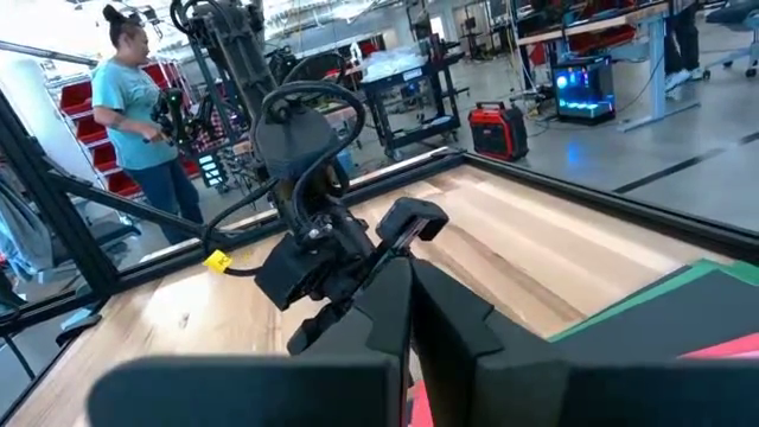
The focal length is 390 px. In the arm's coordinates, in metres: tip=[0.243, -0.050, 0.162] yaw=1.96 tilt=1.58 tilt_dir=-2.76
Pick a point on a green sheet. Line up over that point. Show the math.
Green sheet: at (741, 271)
Spot straight below the gripper: below the image
Gap right in the image ~ 0.244 m
Gap up in the image ~ 0.178 m
Image right, in the arm's axes = (cos(yaw), sin(yaw)) = (cos(1.96), sin(1.96)) = (-0.379, 0.925)
Image up, in the arm's axes = (-sin(yaw), cos(yaw)) = (-0.925, -0.379)
Move = gap right * image right + gap up * image up = 0.244 * (-0.379, 0.925) + 0.178 * (-0.925, -0.379) = (-0.257, 0.158) m
Target = tip + move = (0.243, -0.050) + (-0.257, 0.158) = (-0.014, 0.108) m
Length of the move = sqrt((-0.257)**2 + 0.158**2) = 0.302 m
Lined up before the move (within 0.02 m)? 0.302 >= 0.02, so no
